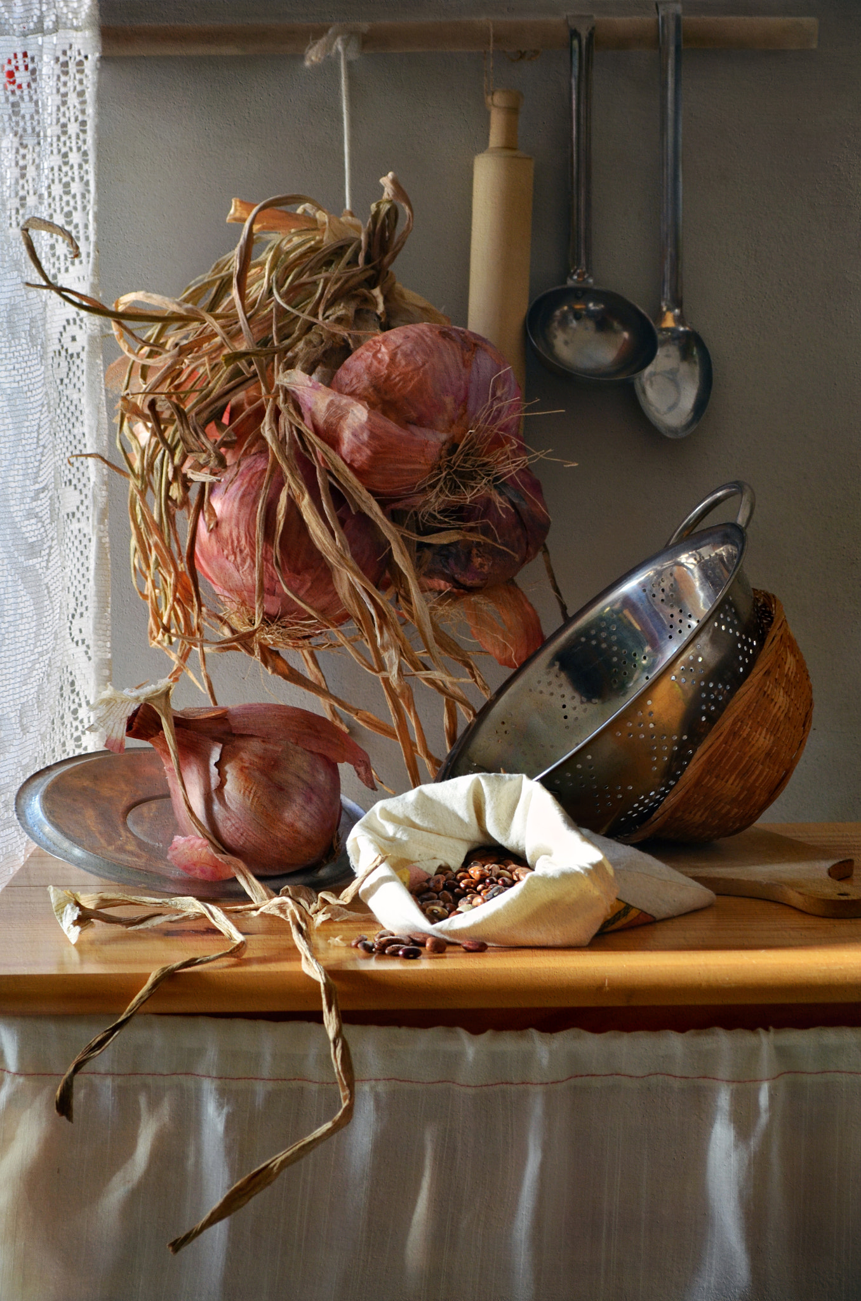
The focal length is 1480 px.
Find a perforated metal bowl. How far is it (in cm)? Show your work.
Location: (630, 680)
Edge pixels: (541, 781), (752, 490)
Size in the image = √((752 - 541)² + (781 - 490)²) = 359 px
Real size ≈ 25.2 cm
Distance from the camera = focal length · real size / size in the image = 1480 · 25.2 / 359 = 103.9 cm
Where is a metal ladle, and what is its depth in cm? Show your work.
Location: (576, 305)
Edge pixels: (574, 18), (592, 377)
Size in the image = √((592 - 574)² + (377 - 18)²) = 359 px
Real size ≈ 26.8 cm
Distance from the camera = focal length · real size / size in the image = 1480 · 26.8 / 359 = 110.5 cm
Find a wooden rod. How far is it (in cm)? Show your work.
Location: (450, 38)
Edge pixels: (101, 38), (814, 33)
Size in the image = √((814 - 101)² + (38 - 33)²) = 713 px
Real size ≈ 53.2 cm
Distance from the camera = focal length · real size / size in the image = 1480 · 53.2 / 713 = 110.4 cm
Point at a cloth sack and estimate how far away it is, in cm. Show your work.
Location: (527, 833)
Edge pixels: (350, 835), (712, 901)
Size in the image = √((712 - 350)² + (901 - 835)²) = 368 px
Real size ≈ 22.6 cm
Distance from the camera = focal length · real size / size in the image = 1480 · 22.6 / 368 = 90.9 cm
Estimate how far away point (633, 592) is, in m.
1.061
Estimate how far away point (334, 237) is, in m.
1.030
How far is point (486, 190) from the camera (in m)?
1.104
